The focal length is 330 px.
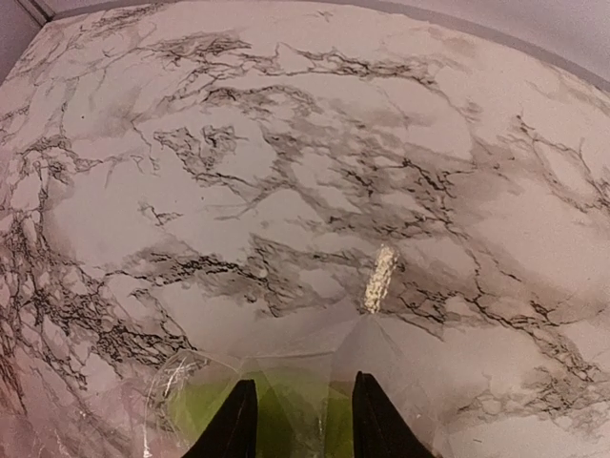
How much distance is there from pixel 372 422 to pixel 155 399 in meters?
0.145

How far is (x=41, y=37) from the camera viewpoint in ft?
1.118

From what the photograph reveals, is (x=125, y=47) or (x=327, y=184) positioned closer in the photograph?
(x=327, y=184)

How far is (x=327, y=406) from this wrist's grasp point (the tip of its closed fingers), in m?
0.066

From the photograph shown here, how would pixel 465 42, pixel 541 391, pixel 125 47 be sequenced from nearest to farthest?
pixel 541 391 < pixel 465 42 < pixel 125 47

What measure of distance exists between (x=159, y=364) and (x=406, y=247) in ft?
0.515

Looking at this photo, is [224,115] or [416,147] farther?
[224,115]

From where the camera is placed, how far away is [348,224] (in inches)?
7.00

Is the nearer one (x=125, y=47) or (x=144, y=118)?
(x=144, y=118)

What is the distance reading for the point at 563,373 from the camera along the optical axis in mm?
131

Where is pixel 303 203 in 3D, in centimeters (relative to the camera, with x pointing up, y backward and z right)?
(1.3, -18.6, 0.3)

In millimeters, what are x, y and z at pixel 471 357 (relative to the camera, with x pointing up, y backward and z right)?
(-68, -146, 90)

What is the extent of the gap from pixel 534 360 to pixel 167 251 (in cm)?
22.5

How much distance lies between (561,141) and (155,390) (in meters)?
0.307

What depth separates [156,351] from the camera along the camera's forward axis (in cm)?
17.4

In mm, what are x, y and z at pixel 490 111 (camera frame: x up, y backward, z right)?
(76, -183, 127)

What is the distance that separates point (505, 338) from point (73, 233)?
0.295 meters

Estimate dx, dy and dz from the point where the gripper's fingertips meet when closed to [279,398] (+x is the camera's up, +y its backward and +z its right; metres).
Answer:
(-0.036, -0.057, -0.011)

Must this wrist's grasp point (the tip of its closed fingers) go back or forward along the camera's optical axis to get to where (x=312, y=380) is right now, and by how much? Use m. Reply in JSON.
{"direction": "forward", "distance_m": 0.061}

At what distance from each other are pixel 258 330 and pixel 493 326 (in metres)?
0.126

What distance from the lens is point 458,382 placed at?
143mm

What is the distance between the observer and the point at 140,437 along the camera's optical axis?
16.0 centimetres

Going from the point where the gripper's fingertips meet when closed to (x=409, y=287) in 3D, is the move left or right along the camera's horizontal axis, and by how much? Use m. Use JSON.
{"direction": "right", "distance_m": 0.056}

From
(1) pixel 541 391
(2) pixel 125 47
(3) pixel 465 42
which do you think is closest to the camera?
(1) pixel 541 391

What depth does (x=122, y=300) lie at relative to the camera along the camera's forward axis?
188 millimetres

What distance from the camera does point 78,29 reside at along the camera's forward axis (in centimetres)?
31.2

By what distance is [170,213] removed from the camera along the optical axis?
199mm
